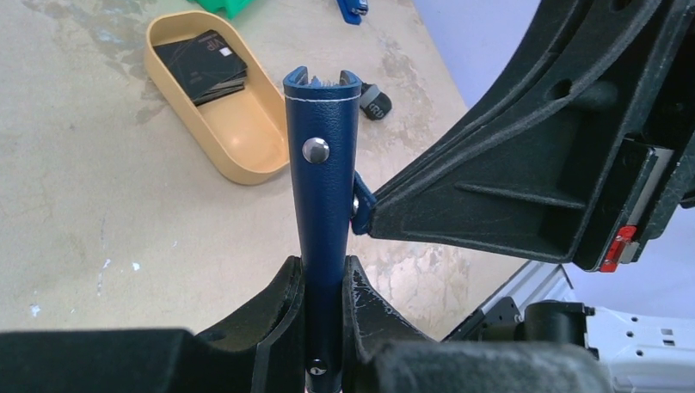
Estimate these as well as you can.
What's the range from the camera to the surface at (30,46)? I need it in cm. Tell me briefly.

It's about 32.9 centimetres away.

Please report the distance between the lens and the surface at (633,52). I need it in cm. Tell me briefly.

I'd say 12.0 centimetres.

What's the depth to the surface at (507,248)? I need it in cm. Tell me briefly.

14.7 centimetres or so.

the camera and the surface at (532,117) less than 7 centimetres apart?

nope

Can you tell how far the surface at (378,252) is from the camera? I need it in cm. Tell me briefly.

Around 47.5 centimetres.

I want to know how far the surface at (592,33) is from the camera. I need it in cm. Tell me briefly.

Roughly 12.4 centimetres.

depth of the surface at (541,101)
I need it in cm. Tell me briefly.

12.7 centimetres or so.

